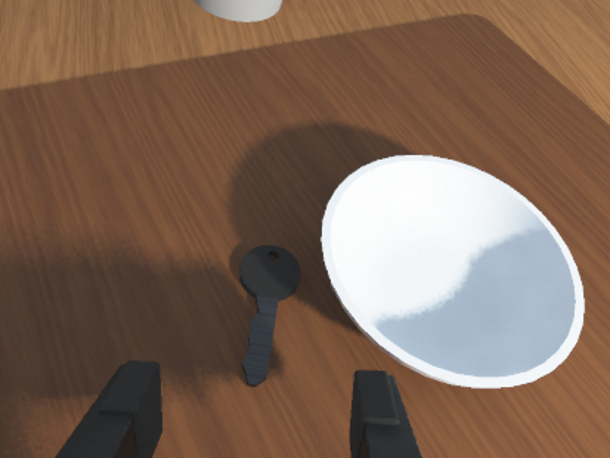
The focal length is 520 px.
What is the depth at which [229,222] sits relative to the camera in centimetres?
19.8

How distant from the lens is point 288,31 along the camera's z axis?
28.3cm

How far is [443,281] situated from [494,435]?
5.4 cm

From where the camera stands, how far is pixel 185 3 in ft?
0.919

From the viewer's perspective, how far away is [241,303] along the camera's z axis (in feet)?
0.586

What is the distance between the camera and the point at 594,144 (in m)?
0.271

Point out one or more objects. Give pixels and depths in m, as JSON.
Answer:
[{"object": "bowl", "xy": [452, 272], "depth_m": 0.198}, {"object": "key", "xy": [266, 294], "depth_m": 0.179}]

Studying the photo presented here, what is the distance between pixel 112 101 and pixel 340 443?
0.165 m

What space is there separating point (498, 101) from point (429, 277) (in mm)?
133

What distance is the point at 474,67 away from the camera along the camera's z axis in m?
0.294

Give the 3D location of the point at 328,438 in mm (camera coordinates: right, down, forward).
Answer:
(7, 62, 158)

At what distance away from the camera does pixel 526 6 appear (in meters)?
0.354

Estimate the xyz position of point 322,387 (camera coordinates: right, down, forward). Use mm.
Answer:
(6, 50, 167)

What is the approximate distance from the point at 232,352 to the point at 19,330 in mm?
64

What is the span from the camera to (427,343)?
178mm
